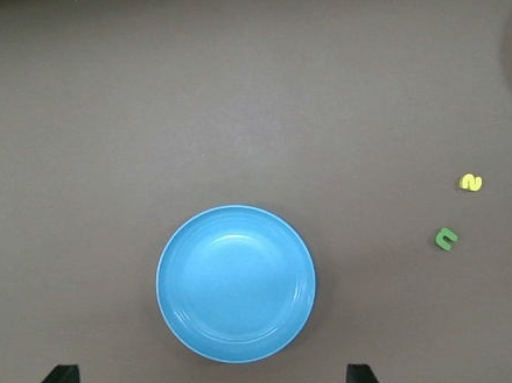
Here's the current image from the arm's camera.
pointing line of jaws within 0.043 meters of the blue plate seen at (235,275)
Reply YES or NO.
NO
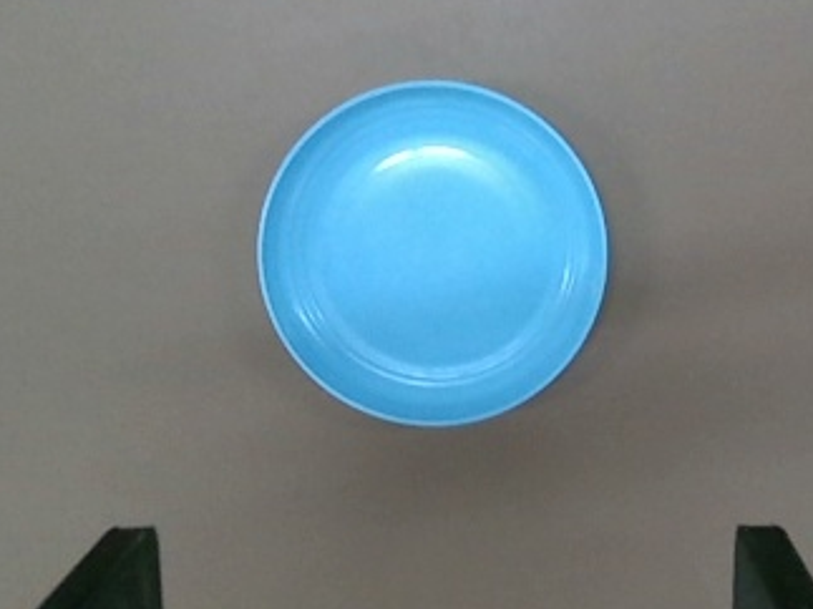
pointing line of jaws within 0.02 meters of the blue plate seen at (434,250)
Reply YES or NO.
NO
